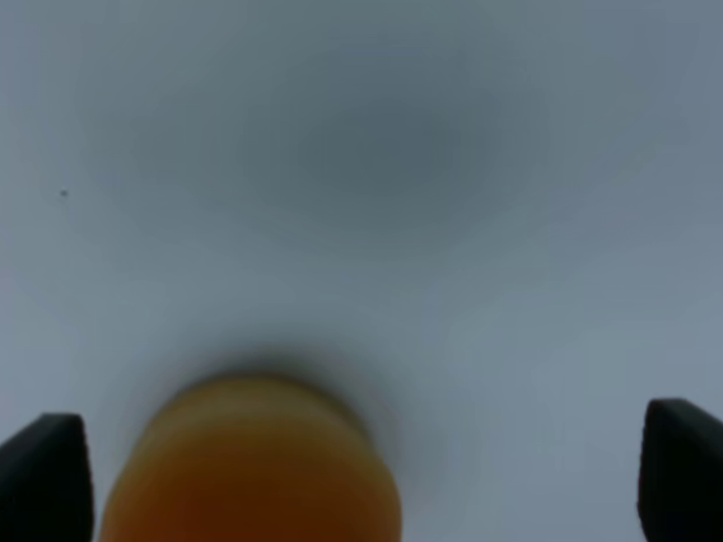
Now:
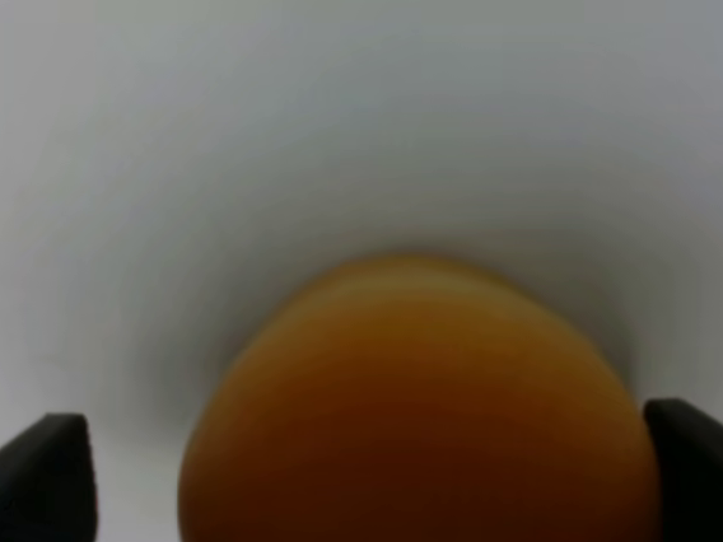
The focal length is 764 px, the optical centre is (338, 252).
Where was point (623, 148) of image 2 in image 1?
[352, 303]
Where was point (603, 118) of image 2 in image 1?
[338, 286]
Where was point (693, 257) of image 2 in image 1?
[405, 364]
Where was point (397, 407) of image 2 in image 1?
[203, 497]
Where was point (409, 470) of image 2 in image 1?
[211, 534]
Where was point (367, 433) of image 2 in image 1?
[185, 514]
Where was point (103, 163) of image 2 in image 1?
[5, 330]
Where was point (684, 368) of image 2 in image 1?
[410, 430]
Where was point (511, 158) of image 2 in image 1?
[283, 312]
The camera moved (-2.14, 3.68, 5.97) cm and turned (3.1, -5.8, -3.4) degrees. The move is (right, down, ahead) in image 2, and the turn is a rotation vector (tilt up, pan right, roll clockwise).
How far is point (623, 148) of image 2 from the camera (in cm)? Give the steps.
Same point in image 1: (352, 303)
Lens distortion: small
Corrected for the turn = (352, 303) rotated by (-3.1, 5.8, 3.4) degrees = (426, 348)
Disparity in y = 348 - 148 = 200 px
Pixels from centre = 348 - 252 = 96 px
Depth = (focal length * move down - pixels from centre * move ahead) / disparity = (764 * 3.68 - 96 * 5.97) / 200 = (2811.52 - 573.12) / 200 = 2238.4 / 200 = 11.2 cm
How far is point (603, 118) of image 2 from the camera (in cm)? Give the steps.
Same point in image 1: (338, 286)
Lens distortion: small
Corrected for the turn = (338, 286) rotated by (-3.1, 5.8, 3.4) degrees = (412, 330)
Disparity in y = 330 - 118 = 212 px
Pixels from centre = 330 - 252 = 78 px
Depth = (focal length * move down - pixels from centre * move ahead) / disparity = (764 * 3.68 - 78 * 5.97) / 212 = (2811.52 - 465.66) / 212 = 2345.86 / 212 = 11.1 cm
